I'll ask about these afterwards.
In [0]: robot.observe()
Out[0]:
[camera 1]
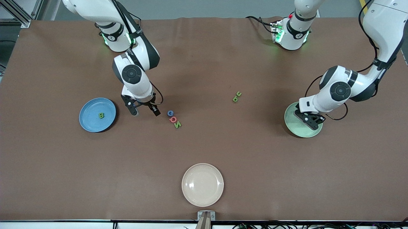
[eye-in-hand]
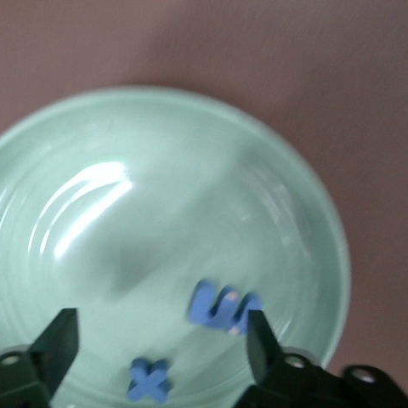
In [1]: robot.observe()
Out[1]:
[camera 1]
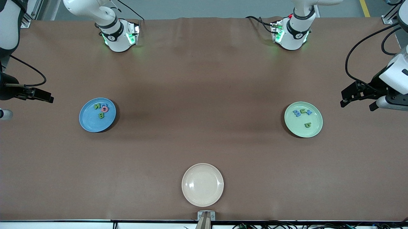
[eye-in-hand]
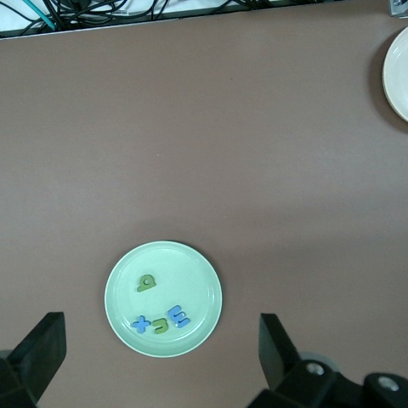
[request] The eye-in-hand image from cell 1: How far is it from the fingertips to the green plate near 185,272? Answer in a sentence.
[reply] I'd put it at 42cm.
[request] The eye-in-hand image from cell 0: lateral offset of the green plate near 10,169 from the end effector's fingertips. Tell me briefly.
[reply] 7cm left, more or less.
